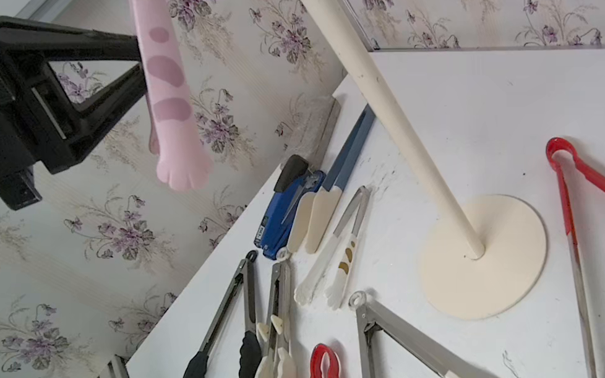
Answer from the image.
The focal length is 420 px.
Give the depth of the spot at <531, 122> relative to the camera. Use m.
0.471 meters.

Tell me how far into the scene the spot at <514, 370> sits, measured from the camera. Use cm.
32.3 centimeters.

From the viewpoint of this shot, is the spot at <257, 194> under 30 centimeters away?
No.

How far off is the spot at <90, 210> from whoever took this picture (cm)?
74.1 centimeters.

